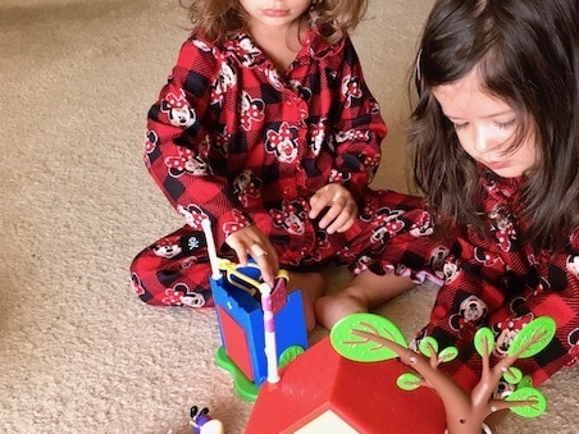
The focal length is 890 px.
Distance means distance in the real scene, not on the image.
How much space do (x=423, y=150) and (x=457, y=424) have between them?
1.10 feet

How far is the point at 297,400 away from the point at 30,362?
432mm

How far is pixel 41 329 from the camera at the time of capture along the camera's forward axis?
1049 millimetres

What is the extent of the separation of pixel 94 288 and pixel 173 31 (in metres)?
0.82

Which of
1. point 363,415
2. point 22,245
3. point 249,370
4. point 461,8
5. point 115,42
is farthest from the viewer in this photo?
point 115,42

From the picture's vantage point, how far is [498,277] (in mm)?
982

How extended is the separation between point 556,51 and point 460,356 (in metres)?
0.32

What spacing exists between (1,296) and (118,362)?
21cm

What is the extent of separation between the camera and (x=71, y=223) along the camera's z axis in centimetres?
123

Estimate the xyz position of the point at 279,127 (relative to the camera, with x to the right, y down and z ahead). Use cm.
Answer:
(-1, -11, 107)

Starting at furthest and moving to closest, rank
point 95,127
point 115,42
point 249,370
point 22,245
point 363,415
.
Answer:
1. point 115,42
2. point 95,127
3. point 22,245
4. point 249,370
5. point 363,415

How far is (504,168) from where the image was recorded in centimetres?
83

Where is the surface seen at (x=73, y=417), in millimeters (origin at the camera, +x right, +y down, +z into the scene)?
(-218, 203, 927)

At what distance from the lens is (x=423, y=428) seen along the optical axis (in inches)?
27.1

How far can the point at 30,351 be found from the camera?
1.02 meters

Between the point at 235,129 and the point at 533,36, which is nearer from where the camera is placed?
the point at 533,36

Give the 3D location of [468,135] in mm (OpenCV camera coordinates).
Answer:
(162, -74, 800)

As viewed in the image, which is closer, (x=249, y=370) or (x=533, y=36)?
(x=533, y=36)

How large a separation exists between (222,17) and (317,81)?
0.14 m

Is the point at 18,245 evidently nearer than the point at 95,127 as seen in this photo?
Yes

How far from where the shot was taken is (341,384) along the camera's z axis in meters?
0.66

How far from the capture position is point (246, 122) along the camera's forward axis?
1059 mm

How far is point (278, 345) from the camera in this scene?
906 millimetres
